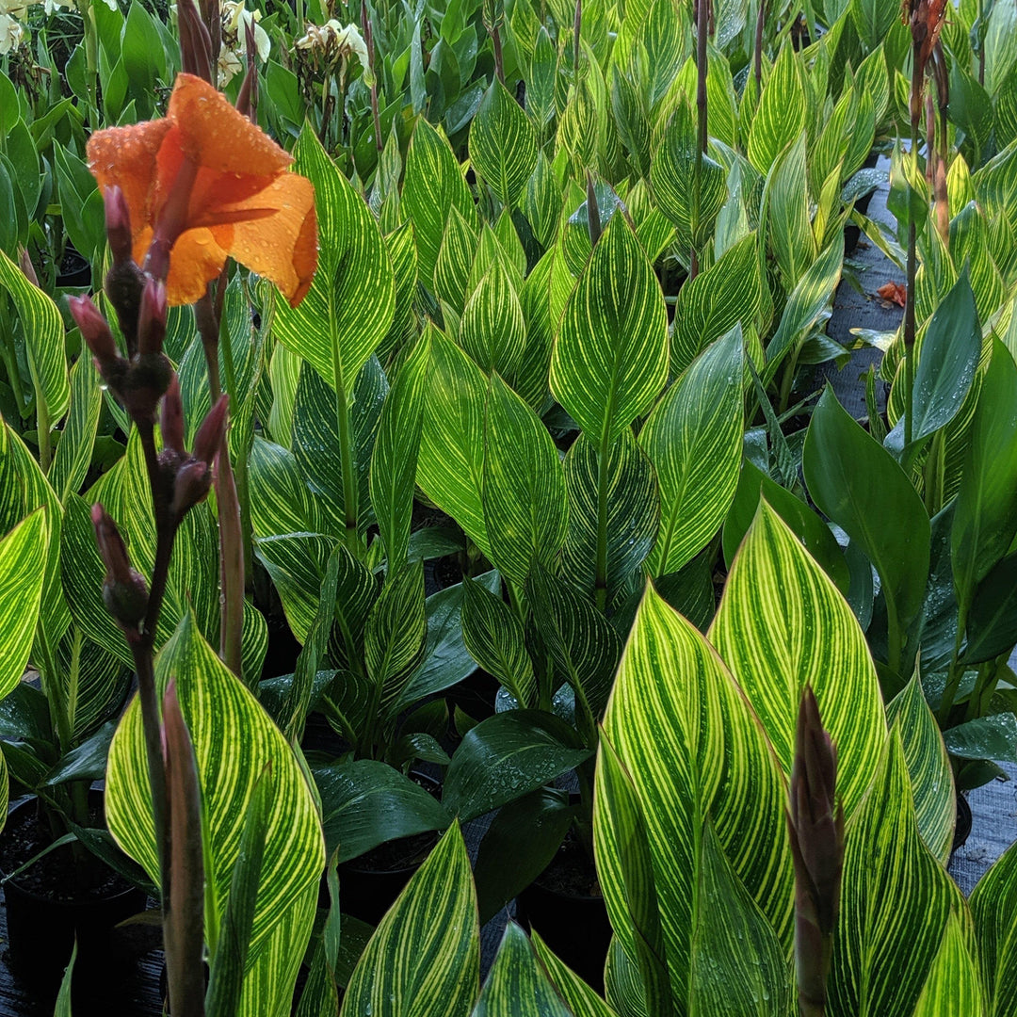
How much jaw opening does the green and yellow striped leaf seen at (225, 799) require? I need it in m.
0.118 metres
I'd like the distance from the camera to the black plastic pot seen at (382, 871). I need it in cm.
161.0 centimetres
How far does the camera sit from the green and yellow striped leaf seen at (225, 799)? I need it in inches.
40.7 inches
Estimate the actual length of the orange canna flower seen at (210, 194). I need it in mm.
116 millimetres
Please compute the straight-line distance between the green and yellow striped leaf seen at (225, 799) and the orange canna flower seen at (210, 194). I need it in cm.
39.8 centimetres
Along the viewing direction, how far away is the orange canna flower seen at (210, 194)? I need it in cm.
80.0 centimetres
